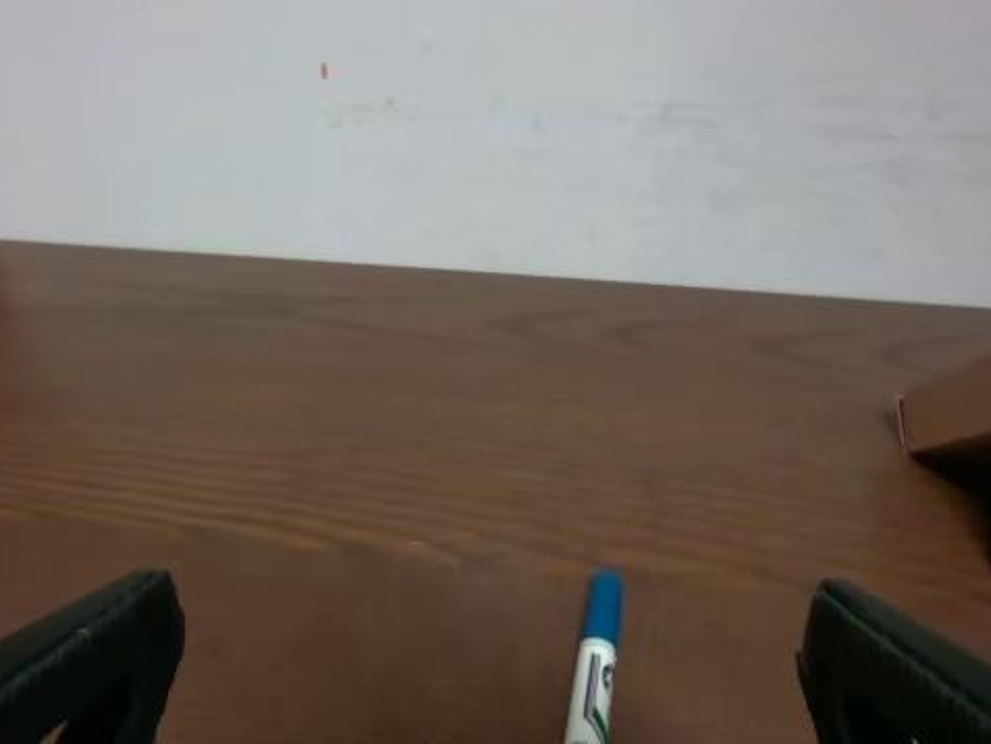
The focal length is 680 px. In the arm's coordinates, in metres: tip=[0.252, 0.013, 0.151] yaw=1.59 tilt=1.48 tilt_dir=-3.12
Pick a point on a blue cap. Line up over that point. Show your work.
Blue cap: at (605, 585)
Going straight down, the gripper lands: below the picture
Gap right in the picture ≈ 0.058 m
Gap up in the picture ≈ 0.148 m
Picture right, in the arm's axes = (cos(yaw), sin(yaw)) = (cos(1.59), sin(1.59)) = (-0.019, 1.000)
Picture up, in the arm's axes = (-sin(yaw), cos(yaw)) = (-1.000, -0.019)
Move = gap right × picture right + gap up × picture up = 0.058 × (-0.019, 1.000) + 0.148 × (-1.000, -0.019) = (-0.149, 0.055) m
New position = tip + move = (0.252, 0.013) + (-0.149, 0.055) = (0.103, 0.068) m
Distance to move = √((-0.149)² + 0.055²) = 0.159 m
Lined up already (within 0.02 m)? 0.159 ≥ 0.02, so no
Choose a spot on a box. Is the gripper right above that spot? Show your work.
Box: at (971, 429)
Going straight down, the gripper lands: below the picture
Gap right in the picture ≈ 0.252 m
Gap up in the picture ≈ 0.217 m
Picture right, in the arm's axes = (cos(yaw), sin(yaw)) = (cos(1.59), sin(1.59)) = (-0.019, 1.000)
Picture up, in the arm's axes = (-sin(yaw), cos(yaw)) = (-1.000, -0.019)
Move = gap right × picture right + gap up × picture up = 0.252 × (-0.019, 1.000) + 0.217 × (-1.000, -0.019) = (-0.222, 0.248) m
New position = tip + move = (0.252, 0.013) + (-0.222, 0.248) = (0.030, 0.261) m
Distance to move = √((-0.222)² + 0.248²) = 0.333 m
Lined up (within 0.02 m)? 0.333 ≥ 0.02, so no
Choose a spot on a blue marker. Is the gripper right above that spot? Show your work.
Blue marker: at (597, 657)
Going straight down, the gripper lands: below the picture
Gap right in the picture ≈ 0.048 m
Gap up in the picture ≈ 0.105 m
Picture right, in the arm's axes = (cos(yaw), sin(yaw)) = (cos(1.59), sin(1.59)) = (-0.019, 1.000)
Picture up, in the arm's axes = (-sin(yaw), cos(yaw)) = (-1.000, -0.019)
Move = gap right × picture right + gap up × picture up = 0.048 × (-0.019, 1.000) + 0.105 × (-1.000, -0.019) = (-0.106, 0.046) m
New position = tip + move = (0.252, 0.013) + (-0.106, 0.046) = (0.146, 0.059) m
Distance to move = √((-0.106)² + 0.046²) = 0.116 m
Lined up (within 0.02 m)? 0.116 ≥ 0.02, so no
